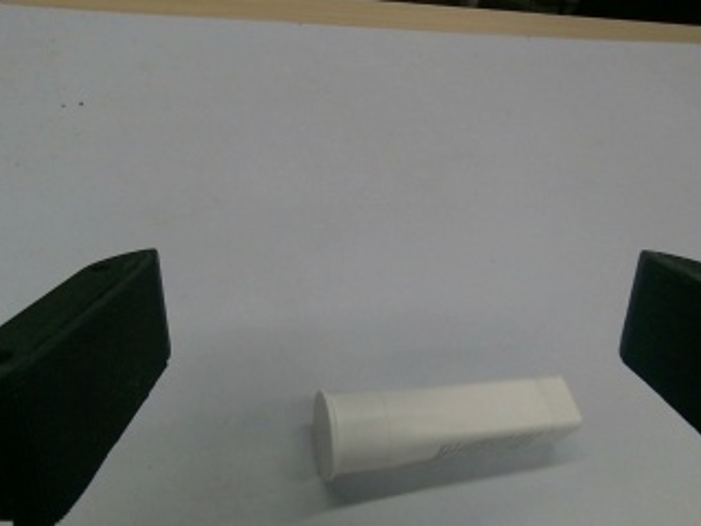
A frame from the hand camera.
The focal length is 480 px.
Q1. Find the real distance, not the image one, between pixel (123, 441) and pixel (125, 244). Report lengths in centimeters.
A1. approximately 8.3 centimeters

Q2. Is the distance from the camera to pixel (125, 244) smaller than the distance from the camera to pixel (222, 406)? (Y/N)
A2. N

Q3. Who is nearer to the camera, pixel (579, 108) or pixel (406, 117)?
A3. pixel (406, 117)

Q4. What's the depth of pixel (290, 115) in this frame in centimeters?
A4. approximately 27.7 centimeters

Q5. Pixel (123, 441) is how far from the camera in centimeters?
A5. approximately 15.3 centimeters

